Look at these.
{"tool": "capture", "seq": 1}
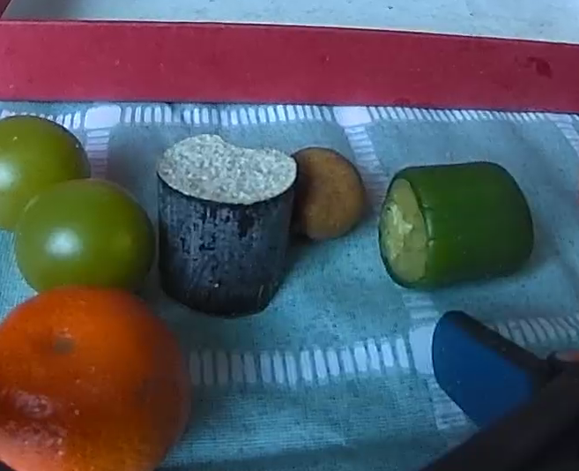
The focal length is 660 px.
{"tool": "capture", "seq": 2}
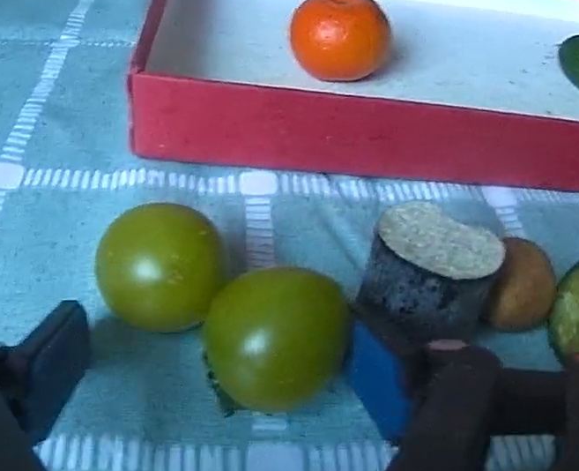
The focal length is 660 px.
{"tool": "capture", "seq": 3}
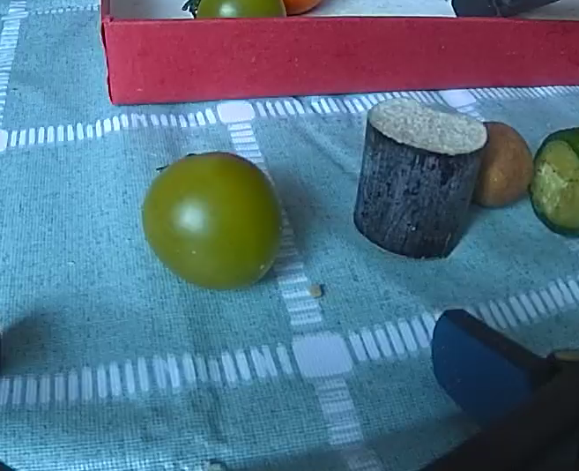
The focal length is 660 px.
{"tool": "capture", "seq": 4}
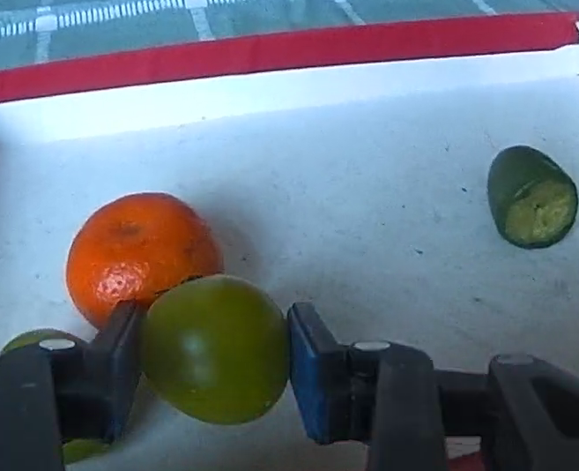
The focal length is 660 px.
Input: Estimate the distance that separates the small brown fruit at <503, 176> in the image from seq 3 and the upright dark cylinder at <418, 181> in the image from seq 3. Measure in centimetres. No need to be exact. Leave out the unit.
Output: 4
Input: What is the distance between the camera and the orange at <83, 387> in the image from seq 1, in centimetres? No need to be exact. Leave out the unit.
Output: 11
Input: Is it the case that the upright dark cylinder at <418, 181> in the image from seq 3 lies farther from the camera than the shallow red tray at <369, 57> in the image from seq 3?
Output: no
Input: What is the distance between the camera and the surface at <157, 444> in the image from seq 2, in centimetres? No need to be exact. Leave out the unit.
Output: 15
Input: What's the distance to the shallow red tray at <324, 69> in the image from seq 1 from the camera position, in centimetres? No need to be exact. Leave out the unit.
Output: 23
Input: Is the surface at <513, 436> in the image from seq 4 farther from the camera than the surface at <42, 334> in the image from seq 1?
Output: no
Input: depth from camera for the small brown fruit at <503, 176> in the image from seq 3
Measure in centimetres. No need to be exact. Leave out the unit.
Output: 19
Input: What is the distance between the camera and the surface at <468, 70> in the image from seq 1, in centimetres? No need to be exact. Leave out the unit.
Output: 23
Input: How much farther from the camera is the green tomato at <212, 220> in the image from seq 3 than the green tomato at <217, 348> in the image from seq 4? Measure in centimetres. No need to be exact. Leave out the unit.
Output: 2
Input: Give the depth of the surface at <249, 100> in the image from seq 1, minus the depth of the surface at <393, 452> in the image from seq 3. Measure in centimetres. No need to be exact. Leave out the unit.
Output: 9
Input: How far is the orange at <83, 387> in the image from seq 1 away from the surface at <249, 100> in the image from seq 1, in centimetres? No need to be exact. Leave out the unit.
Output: 15
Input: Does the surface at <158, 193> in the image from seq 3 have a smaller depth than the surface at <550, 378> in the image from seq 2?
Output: no
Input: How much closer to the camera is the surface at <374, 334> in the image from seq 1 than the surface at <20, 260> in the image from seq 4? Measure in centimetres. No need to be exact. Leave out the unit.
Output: 5
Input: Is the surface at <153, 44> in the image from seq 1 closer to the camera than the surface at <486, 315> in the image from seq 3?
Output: no
